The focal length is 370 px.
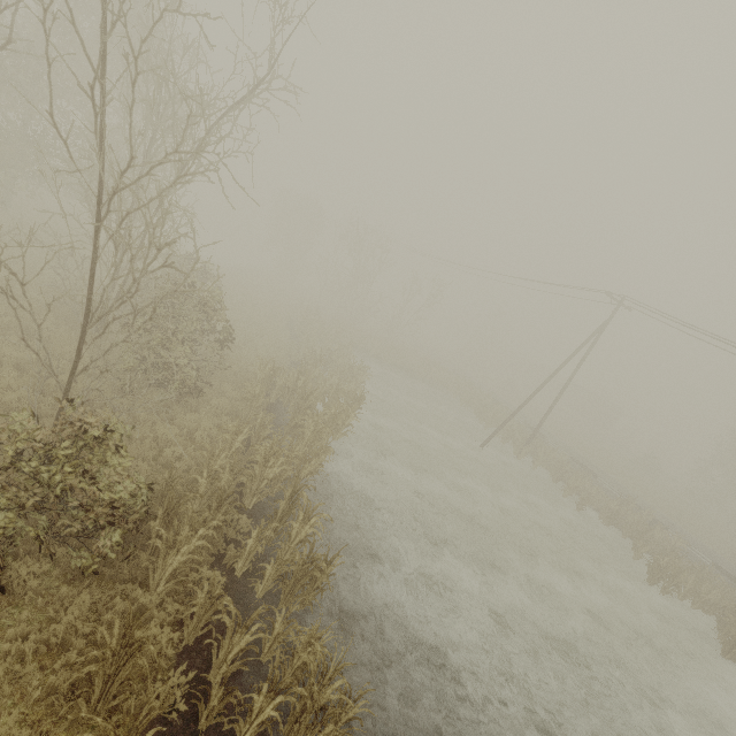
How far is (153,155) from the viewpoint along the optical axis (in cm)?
1164

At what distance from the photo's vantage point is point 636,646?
505 inches

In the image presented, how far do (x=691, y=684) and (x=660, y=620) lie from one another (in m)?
3.17

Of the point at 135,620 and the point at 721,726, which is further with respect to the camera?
the point at 721,726

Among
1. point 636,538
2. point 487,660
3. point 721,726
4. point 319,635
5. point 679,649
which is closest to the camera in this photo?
point 319,635

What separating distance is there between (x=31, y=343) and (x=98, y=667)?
10.7 meters

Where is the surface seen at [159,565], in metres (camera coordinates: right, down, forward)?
(-3.64, 3.44, 6.41)

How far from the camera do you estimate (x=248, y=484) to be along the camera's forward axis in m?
8.73

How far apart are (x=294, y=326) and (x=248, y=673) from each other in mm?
25794

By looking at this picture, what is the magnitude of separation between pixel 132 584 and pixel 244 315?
2019cm

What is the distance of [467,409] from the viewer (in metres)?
32.5

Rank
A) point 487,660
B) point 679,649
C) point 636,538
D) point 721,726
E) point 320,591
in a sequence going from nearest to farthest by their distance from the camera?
1. point 320,591
2. point 487,660
3. point 721,726
4. point 679,649
5. point 636,538

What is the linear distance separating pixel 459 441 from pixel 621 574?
10.2 m

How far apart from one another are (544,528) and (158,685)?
17.6 meters

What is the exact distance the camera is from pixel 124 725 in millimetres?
5059

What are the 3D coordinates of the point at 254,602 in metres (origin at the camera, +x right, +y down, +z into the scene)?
(-2.32, 4.80, 7.54)

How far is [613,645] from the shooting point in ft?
40.2

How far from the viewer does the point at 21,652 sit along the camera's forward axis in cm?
514

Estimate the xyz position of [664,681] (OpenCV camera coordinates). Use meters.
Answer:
(9.53, 10.09, 11.84)

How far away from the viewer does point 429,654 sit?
847 cm

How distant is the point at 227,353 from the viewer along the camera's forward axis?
58.0ft

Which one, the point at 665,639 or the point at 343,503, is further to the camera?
the point at 665,639

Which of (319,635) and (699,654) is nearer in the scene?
(319,635)
